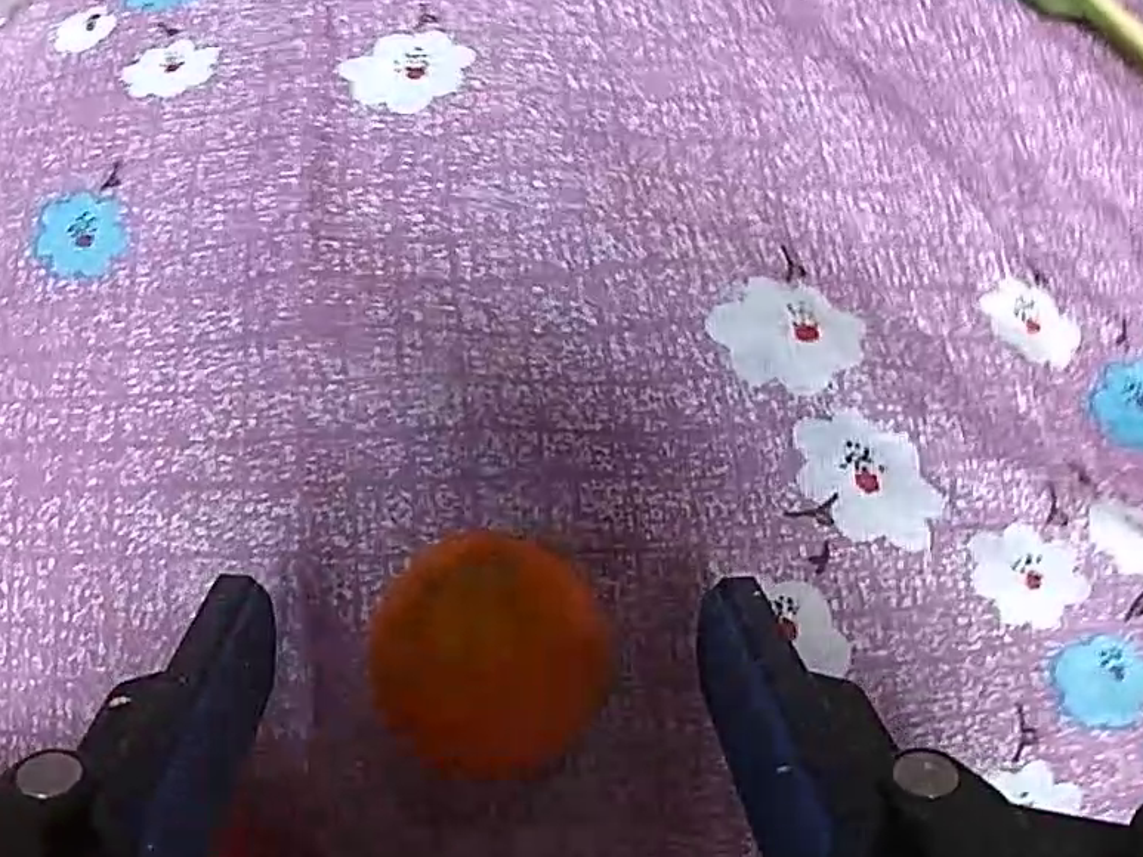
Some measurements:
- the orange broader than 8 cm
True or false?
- False
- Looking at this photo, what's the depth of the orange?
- 10.9 cm
